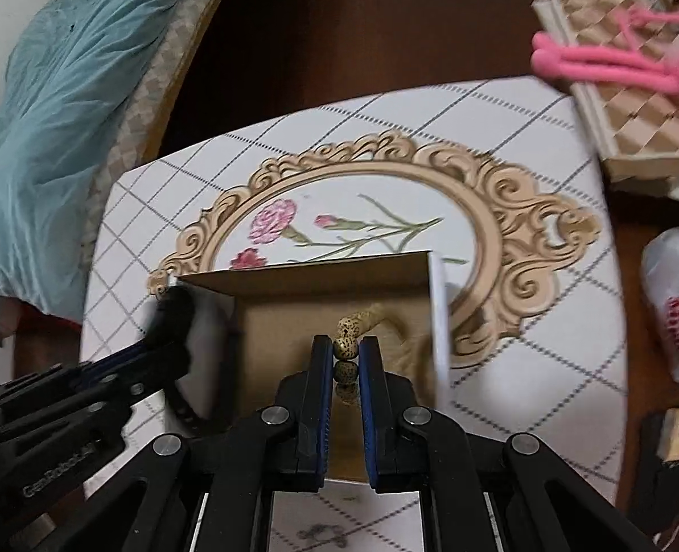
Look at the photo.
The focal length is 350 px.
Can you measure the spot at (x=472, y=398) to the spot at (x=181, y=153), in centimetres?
39.4 cm

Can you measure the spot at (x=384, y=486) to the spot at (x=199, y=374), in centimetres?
19.4 cm

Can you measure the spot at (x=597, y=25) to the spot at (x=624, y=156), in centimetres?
31.8 cm

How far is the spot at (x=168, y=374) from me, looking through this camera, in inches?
7.3 in

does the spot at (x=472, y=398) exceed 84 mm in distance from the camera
yes

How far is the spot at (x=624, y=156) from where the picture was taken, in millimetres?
392 mm

